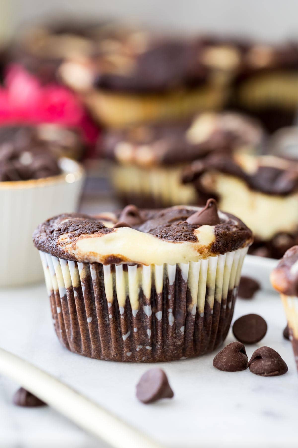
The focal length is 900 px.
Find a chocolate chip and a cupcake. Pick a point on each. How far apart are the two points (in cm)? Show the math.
Chocolate chip: at (267, 363), depth ~ 28.5 cm
Cupcake: at (142, 280), depth ~ 28.8 cm
Difference in the image plane ~ 4.7 cm
Depth difference = 28.8 - 28.5 = 0.3 cm
Straight-line distance = sqrt(difference in the image plane**2 + depth difference**2) = sqrt(4.7**2 + 0.3**2) = 4.7 cm
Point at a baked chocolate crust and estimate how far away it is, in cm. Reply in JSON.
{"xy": [146, 223], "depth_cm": 30.8}
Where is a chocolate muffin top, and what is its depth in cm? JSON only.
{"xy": [144, 235], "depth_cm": 28.7}
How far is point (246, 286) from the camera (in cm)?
35.0
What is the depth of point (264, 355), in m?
0.287
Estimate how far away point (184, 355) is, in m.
0.297
